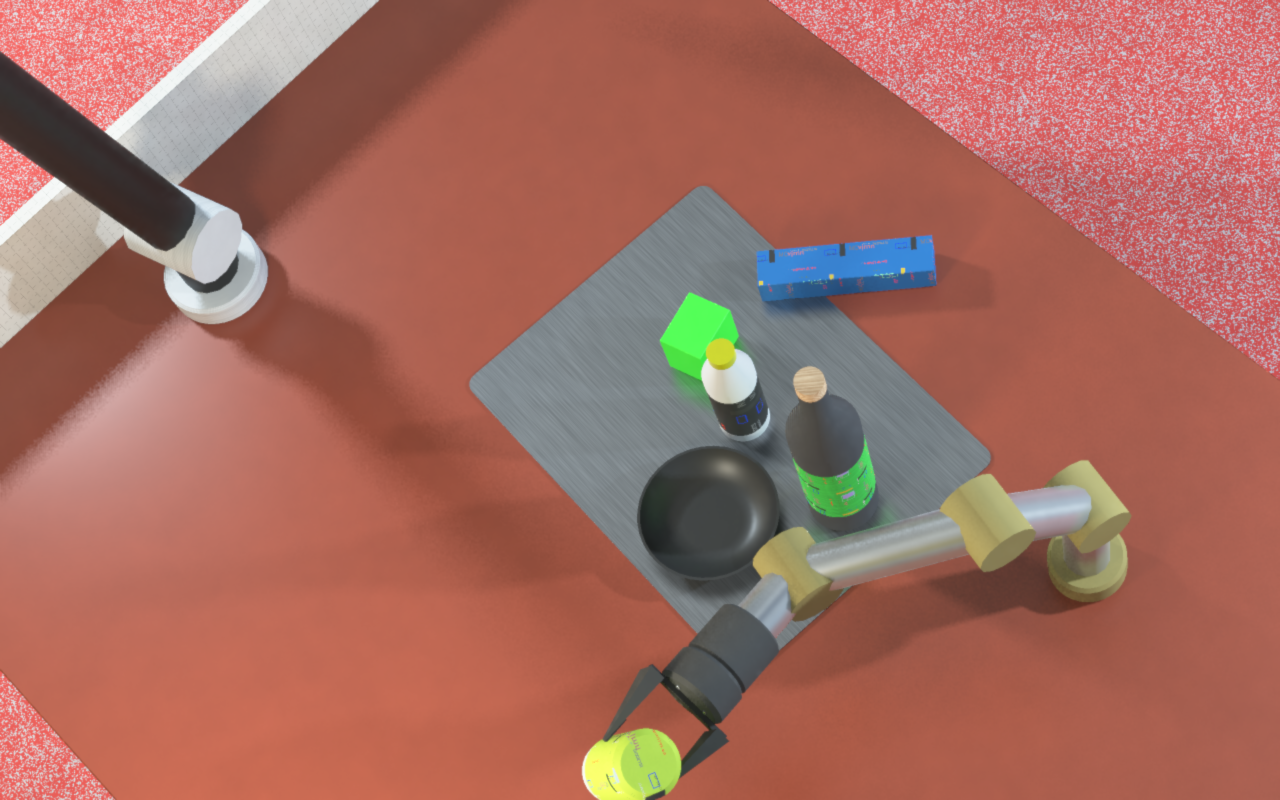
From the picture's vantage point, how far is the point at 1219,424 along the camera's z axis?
97.14 inches

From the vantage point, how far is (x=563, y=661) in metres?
2.496

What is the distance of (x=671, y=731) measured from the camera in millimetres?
2442

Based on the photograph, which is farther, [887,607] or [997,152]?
[997,152]

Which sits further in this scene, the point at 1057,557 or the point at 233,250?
the point at 233,250

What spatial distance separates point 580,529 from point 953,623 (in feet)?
1.369

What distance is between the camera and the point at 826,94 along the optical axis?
2.721 metres

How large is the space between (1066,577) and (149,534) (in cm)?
102.0

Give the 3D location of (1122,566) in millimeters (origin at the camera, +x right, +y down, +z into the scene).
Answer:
(490, 169, 2389)

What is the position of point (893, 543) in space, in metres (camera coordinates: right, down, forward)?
(0.235, 0.133, 2.179)

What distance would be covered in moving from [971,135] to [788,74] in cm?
87.6

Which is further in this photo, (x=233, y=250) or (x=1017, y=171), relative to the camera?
(x=1017, y=171)

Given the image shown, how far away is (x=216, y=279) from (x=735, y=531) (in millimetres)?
680

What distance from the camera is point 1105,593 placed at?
239.6 centimetres

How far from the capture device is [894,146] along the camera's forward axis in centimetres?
267.6

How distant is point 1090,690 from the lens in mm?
2377

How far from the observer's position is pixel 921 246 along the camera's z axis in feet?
8.436
